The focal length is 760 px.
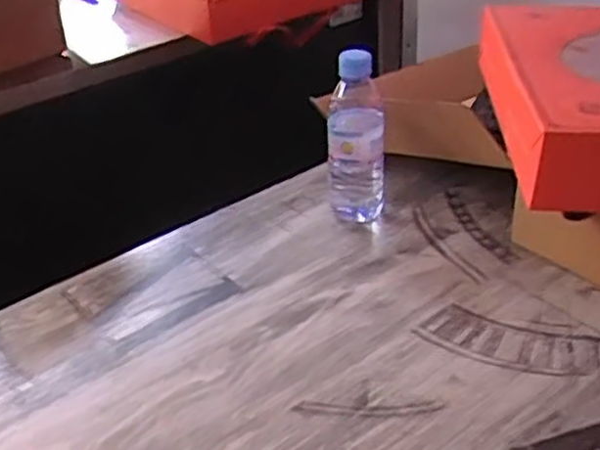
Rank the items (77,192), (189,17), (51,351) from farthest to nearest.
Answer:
(77,192)
(189,17)
(51,351)

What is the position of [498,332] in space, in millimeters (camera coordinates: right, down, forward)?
(174, 94, 666)

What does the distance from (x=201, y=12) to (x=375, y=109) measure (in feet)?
1.396

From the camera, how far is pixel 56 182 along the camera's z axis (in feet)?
4.048

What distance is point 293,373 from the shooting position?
25.05 inches

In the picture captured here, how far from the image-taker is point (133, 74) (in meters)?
1.060

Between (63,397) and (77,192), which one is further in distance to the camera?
(77,192)

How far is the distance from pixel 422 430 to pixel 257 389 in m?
0.137

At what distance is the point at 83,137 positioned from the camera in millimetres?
1163

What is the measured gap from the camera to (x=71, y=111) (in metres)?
1.127

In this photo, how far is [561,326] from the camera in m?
0.666

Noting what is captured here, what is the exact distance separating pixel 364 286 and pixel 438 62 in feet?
1.297

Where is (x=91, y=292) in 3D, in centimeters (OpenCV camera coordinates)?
(-20.7, 6.8, 75.2)

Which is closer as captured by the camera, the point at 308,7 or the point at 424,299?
the point at 424,299

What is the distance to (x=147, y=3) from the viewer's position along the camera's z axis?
3.798 feet

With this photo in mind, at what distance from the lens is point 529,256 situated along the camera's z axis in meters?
0.751

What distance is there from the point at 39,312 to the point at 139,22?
64.5 cm

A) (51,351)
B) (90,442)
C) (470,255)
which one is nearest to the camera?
(90,442)

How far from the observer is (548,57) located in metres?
0.768

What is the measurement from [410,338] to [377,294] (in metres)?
0.067

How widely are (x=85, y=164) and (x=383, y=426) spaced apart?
0.782 meters

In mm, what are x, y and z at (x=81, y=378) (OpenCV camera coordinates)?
(-187, 131, 648)

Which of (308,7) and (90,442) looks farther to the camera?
(308,7)
